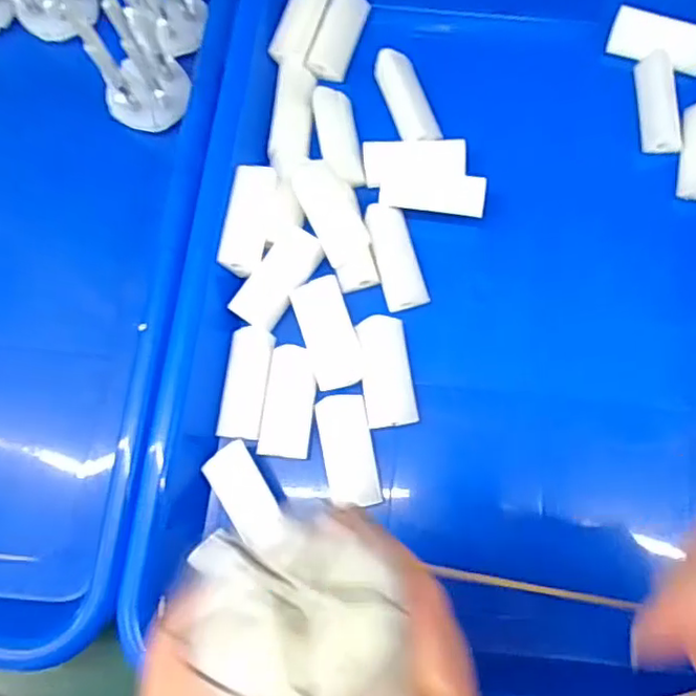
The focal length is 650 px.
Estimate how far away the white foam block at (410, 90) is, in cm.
30.0
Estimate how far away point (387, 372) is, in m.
0.270
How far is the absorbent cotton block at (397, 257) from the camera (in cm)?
28.3
